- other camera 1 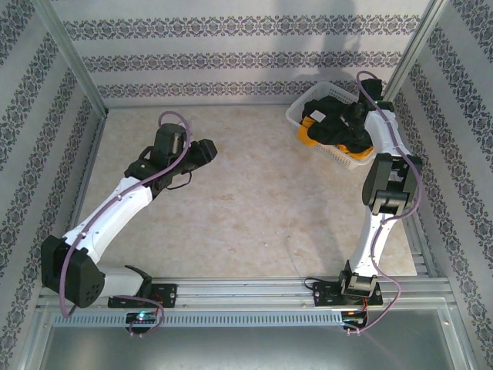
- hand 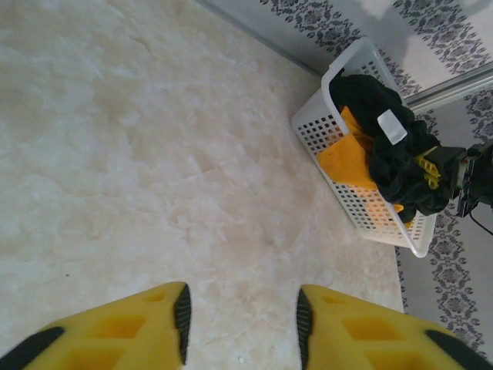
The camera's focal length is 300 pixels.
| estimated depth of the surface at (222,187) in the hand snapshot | 397 mm |
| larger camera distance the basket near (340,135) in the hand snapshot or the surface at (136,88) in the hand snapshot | The basket near (340,135) in the hand snapshot |
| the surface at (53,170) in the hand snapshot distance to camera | 277 mm |
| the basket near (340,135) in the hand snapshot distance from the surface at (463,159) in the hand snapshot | 168 mm |
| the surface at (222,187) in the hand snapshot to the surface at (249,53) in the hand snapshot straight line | 246 mm |
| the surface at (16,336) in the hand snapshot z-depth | 234 mm |
